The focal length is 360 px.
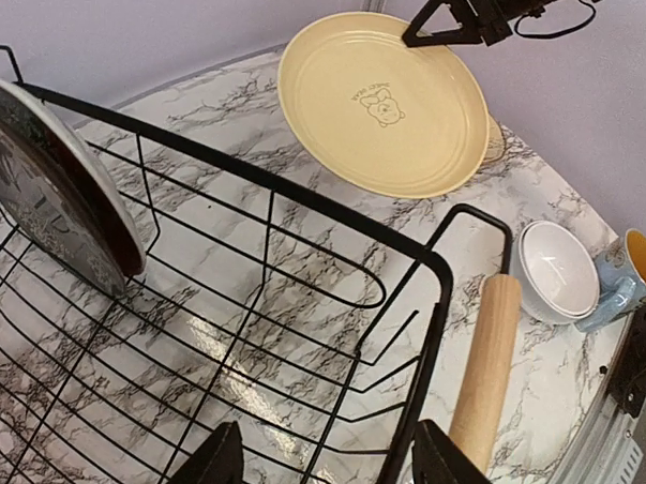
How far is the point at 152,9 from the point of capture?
39.5cm

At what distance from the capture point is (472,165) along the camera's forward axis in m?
0.294

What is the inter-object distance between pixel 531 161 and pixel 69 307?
0.670 m

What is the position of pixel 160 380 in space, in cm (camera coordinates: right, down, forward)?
(-14.1, 11.9, 27.6)

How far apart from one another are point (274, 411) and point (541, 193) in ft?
1.570

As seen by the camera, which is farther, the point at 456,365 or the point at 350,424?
the point at 456,365

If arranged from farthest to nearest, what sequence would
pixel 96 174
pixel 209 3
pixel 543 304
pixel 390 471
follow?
pixel 209 3
pixel 543 304
pixel 96 174
pixel 390 471

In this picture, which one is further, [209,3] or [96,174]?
[209,3]

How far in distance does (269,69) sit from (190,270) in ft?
1.203

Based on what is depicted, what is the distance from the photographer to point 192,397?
27.4cm

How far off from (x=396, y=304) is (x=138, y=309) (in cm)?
25.0

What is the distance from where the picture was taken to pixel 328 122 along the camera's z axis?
295 mm

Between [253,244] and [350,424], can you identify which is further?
[253,244]

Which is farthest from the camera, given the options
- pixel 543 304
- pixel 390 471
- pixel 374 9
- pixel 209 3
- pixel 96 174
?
pixel 374 9

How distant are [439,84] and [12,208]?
1.478 ft

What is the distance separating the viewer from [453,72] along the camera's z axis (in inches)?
12.84

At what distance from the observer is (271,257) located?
0.357 meters

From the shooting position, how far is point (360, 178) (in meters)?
0.282

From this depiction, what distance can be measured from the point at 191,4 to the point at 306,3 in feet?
0.755

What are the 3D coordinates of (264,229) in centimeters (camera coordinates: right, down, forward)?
(-6.1, -1.3, 37.3)

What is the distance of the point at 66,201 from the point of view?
0.557 ft

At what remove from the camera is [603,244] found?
0.452 m

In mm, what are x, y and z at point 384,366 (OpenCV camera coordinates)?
(56, 114, 314)
